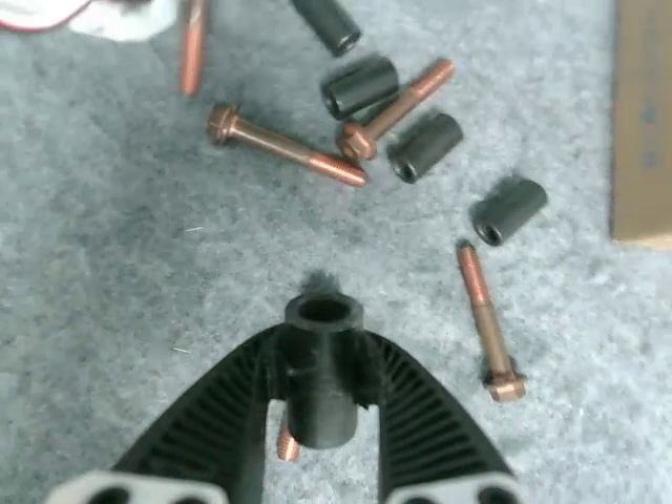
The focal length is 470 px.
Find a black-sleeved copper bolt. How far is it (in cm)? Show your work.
Pixel: (227, 125)
Edge pixels: (209, 119), (351, 163)
Apparent size = √((351 - 209)² + (163 - 119)²) = 149 px
Real size ≈ 6.7 cm
Depth = focal length · real size / apparent size = 470 · 6.7 / 149 = 21.1 cm
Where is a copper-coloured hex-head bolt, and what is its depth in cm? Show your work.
Pixel: (507, 385)
Edge pixels: (476, 252), (510, 401)
Apparent size = √((510 - 476)² + (401 - 252)²) = 153 px
Real size ≈ 7.1 cm
Depth = focal length · real size / apparent size = 470 · 7.1 / 153 = 21.8 cm
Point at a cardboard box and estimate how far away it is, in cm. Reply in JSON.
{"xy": [643, 86], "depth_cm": 24.4}
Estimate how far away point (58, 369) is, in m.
0.19
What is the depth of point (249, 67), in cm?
22.7
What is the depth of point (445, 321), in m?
0.23
